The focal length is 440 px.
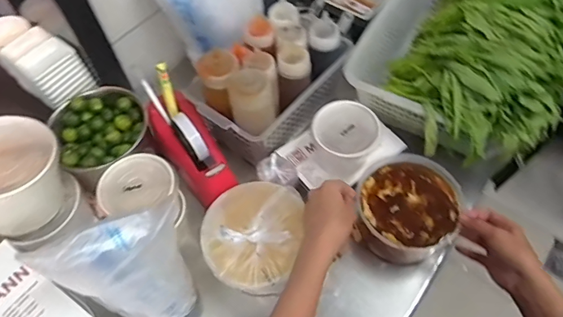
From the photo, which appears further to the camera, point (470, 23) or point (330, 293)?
point (470, 23)

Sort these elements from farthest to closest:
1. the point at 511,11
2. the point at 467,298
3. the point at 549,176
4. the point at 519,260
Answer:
the point at 549,176, the point at 467,298, the point at 511,11, the point at 519,260

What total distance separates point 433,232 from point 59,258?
1.472 ft

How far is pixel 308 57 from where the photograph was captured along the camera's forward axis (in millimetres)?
676

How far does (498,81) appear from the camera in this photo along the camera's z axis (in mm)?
640

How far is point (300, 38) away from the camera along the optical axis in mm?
696

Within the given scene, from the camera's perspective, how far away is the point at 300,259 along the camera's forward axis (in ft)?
1.61

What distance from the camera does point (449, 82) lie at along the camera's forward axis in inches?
25.20

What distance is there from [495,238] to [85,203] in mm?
566

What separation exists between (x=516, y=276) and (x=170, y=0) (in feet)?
2.00

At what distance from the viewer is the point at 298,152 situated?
2.302 feet

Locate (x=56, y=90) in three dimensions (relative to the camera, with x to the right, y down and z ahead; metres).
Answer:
(-0.361, -0.109, 0.701)

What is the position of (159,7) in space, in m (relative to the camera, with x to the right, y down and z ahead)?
(-0.197, -0.245, 0.706)

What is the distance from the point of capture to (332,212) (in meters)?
0.52

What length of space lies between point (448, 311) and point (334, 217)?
1062 millimetres

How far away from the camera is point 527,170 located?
5.410ft

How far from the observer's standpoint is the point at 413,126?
720 millimetres

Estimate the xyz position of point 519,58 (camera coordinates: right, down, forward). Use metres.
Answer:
(0.350, -0.146, 0.642)

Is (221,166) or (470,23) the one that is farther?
(470,23)

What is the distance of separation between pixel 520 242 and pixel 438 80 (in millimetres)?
258

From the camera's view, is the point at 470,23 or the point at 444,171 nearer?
the point at 444,171

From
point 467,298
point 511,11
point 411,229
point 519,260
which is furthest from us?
point 467,298

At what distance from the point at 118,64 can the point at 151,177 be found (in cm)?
28.4
